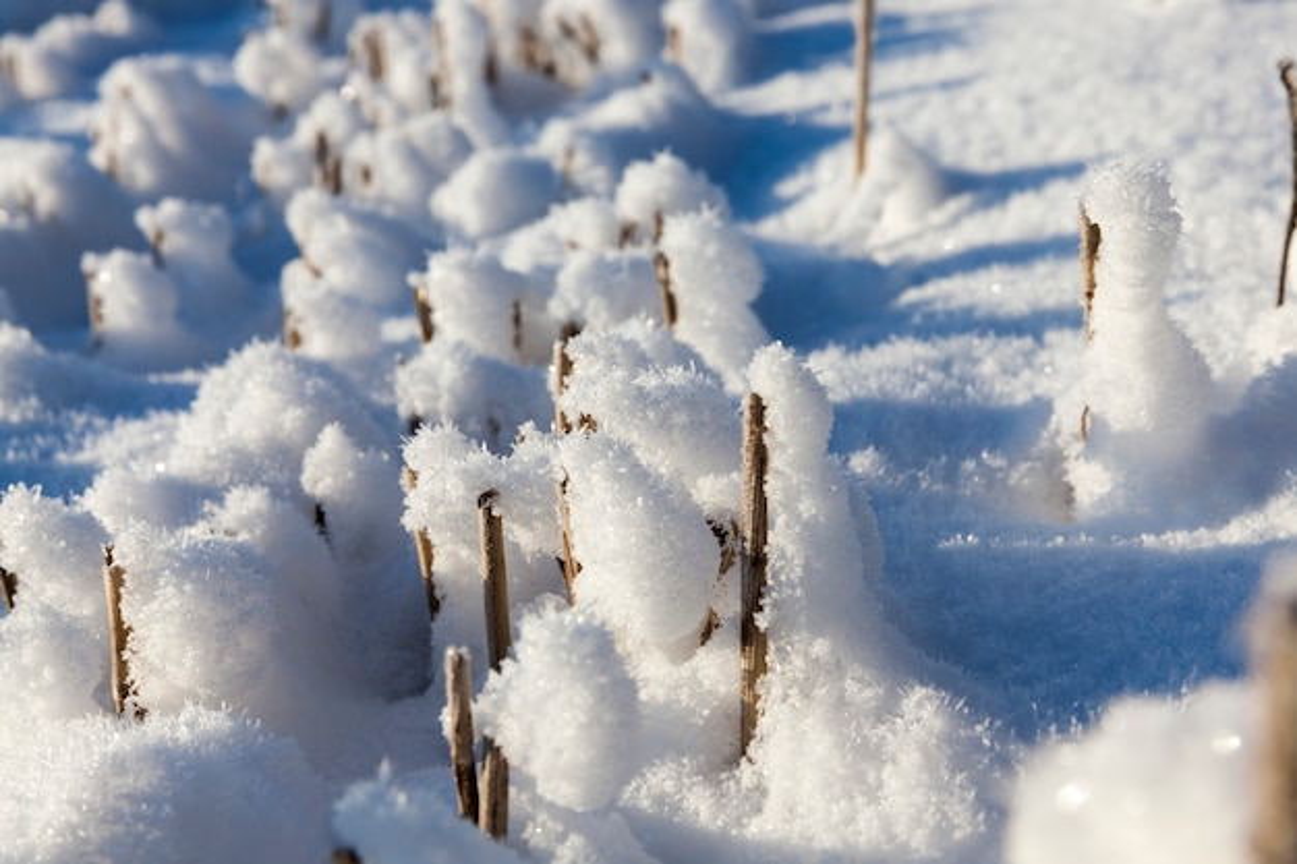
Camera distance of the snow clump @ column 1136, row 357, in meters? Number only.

0.696

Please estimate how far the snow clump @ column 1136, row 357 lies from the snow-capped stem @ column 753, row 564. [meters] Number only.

0.204

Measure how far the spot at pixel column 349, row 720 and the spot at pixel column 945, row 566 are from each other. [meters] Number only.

0.228

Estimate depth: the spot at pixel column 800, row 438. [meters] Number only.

0.585

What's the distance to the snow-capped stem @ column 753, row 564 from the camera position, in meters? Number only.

0.583

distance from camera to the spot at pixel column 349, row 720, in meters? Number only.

0.674

